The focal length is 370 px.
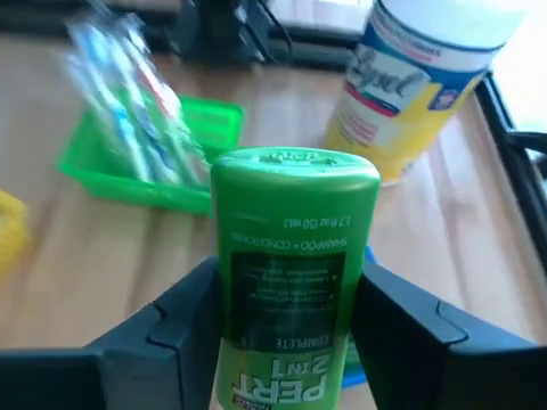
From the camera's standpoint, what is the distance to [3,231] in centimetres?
28.5

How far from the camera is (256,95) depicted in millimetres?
483

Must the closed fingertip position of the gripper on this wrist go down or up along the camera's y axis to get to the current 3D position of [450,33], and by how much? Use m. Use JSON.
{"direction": "up", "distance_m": 0.139}

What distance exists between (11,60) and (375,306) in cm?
56.5

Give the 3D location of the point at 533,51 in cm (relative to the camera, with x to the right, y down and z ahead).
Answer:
(41.7, -24.6, 61.3)

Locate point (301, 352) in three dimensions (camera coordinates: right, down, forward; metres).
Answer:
(0.006, 0.035, 0.088)

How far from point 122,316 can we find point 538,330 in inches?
15.06

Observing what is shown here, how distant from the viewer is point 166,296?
0.075m

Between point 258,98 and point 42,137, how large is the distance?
260mm

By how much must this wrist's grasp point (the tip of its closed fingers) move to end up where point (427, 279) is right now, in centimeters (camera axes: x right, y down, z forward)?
(14.7, 5.5, 26.2)

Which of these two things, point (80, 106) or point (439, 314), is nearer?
point (439, 314)

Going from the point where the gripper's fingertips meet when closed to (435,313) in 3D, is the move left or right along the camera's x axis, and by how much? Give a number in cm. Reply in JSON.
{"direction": "right", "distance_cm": 2.6}

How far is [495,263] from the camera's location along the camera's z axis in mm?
392

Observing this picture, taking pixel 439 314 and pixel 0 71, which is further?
pixel 0 71

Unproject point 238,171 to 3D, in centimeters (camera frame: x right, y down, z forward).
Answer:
(-0.8, -0.7, 7.9)

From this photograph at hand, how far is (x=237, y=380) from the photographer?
0.306 feet

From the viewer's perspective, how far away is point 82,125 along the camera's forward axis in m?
0.343

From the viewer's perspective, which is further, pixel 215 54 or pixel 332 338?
pixel 215 54

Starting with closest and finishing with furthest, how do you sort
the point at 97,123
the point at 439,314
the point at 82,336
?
the point at 439,314, the point at 82,336, the point at 97,123

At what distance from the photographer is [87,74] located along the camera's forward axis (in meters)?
0.347

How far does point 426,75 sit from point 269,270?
26.9 cm

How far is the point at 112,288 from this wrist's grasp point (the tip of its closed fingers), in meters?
0.266

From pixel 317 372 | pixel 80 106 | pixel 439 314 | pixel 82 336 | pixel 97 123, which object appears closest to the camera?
pixel 439 314

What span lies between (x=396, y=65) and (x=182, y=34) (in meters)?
0.303

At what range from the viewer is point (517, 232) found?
417 millimetres

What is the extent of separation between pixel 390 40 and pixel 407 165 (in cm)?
14.8

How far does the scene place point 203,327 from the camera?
0.074m
